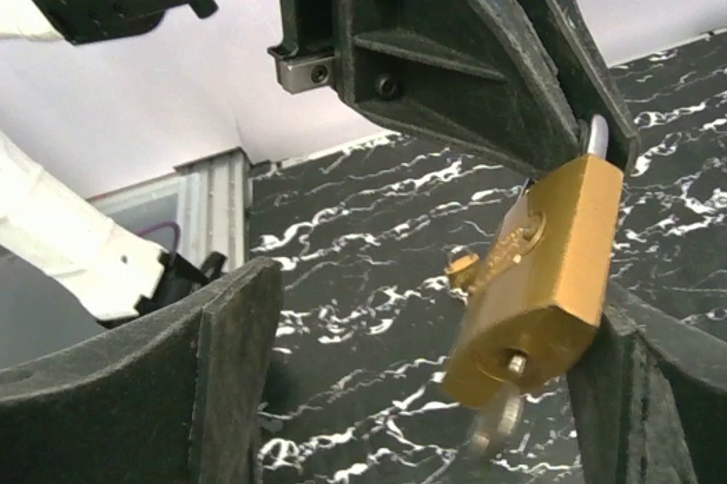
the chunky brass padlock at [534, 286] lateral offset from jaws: Right by 0.9 in
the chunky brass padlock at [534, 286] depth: 4.2 in
